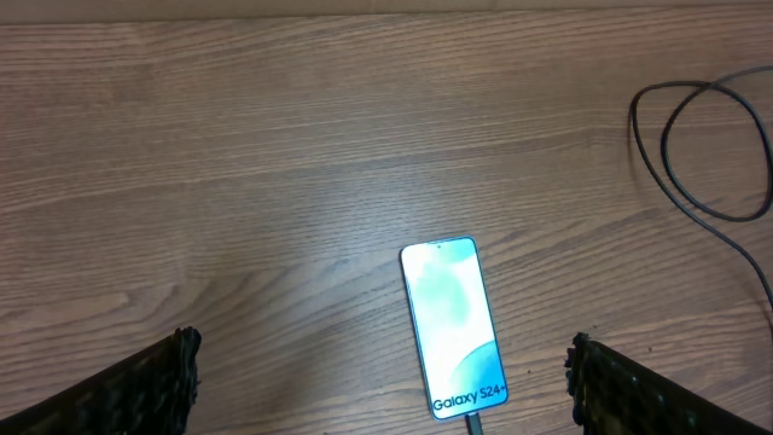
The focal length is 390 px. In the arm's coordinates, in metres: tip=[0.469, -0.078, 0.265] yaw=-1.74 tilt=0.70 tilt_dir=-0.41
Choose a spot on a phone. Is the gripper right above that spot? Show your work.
Phone: pixel (465, 381)
Where the gripper would land: (327, 319)
Gap right in the picture ≈ 0.126 m
Gap up in the picture ≈ -0.054 m
Picture right, in the arm's axes = (cos(yaw), sin(yaw)) = (cos(-1.74), sin(-1.74)) = (-0.168, -0.986)
Picture up, in the arm's axes = (-sin(yaw), cos(yaw)) = (0.986, -0.168)
Move = gap right × picture right + gap up × picture up = 0.126 × (-0.168, -0.986) + (-0.054) × (0.986, -0.168) = (-0.074, -0.115) m
Target = tip + move = (0.469, -0.078) + (-0.074, -0.115) = (0.395, -0.193) m
Distance to move = √((-0.074)² + (-0.115)²) = 0.137 m
Lined up (within 0.02 m)? 0.137 ≥ 0.02, so no
